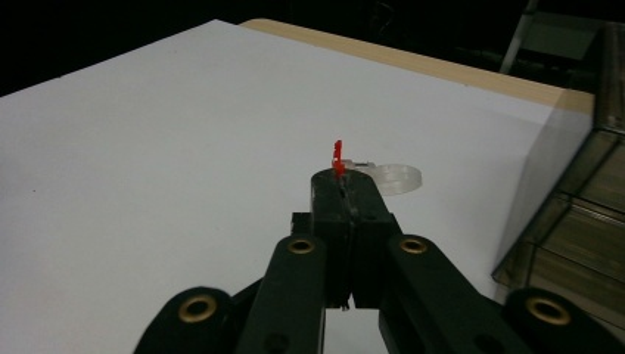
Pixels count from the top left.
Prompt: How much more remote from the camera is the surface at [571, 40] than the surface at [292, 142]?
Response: Depth difference is 903 mm.

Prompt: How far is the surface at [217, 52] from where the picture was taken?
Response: The surface at [217, 52] sits about 425 mm away.

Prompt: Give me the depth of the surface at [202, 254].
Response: I'd say 198 mm.

